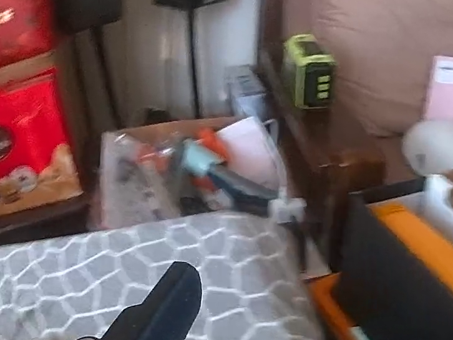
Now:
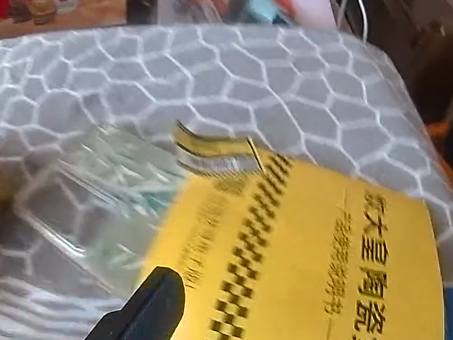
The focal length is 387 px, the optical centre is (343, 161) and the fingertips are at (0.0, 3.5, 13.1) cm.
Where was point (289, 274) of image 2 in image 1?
out of view
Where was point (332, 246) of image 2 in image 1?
out of view
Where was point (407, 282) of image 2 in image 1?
out of view
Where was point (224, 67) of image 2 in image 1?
[122, 274]
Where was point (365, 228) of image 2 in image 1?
out of view
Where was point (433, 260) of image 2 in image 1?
out of view
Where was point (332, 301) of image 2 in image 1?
out of view
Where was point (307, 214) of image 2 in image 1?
out of view
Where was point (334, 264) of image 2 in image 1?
out of view
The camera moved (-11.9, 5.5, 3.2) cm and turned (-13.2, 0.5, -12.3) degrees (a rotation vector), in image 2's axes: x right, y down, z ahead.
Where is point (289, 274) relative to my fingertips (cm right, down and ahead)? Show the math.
Match in image 1: out of view, so can't triangulate
Estimated depth ~ 15.0 cm
Right of the camera ~ -2.2 cm
Down from the camera ~ 4.5 cm
From the fingertips = (right, down, depth) - fingertips = (-2.2, 4.5, 15.0) - (0.0, 3.5, 13.1) = (-2.2, 1.0, 1.9) cm
Between the fingers? no
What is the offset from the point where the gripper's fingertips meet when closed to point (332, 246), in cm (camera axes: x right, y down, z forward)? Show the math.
Match in image 1: out of view, so can't triangulate
Estimated depth ~ 16.6 cm
Right of the camera = (x - centre x) * depth / focal length = (332 - 343) * 16.6 / 387 = -0.5 cm
Down from the camera = (y - centre y) * depth / focal length = (246 - 161) * 16.6 / 387 = 3.6 cm
From the fingertips = (right, down, depth) - fingertips = (-0.5, 3.6, 16.6) - (0.0, 3.5, 13.1) = (-0.5, 0.1, 3.5) cm
Between the fingers? no
